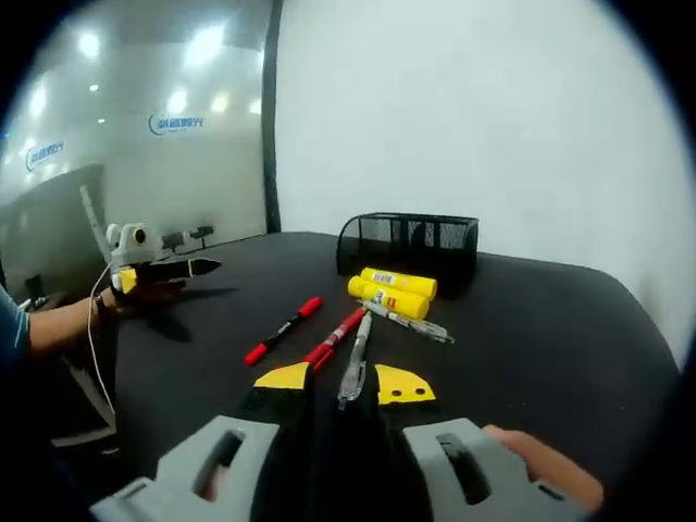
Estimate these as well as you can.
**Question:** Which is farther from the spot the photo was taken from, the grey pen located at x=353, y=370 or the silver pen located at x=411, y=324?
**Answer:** the silver pen

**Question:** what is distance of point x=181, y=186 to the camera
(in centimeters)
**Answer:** approx. 69.3 cm

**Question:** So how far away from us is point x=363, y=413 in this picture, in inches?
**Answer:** approx. 5.2 in

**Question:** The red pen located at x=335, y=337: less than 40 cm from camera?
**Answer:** yes

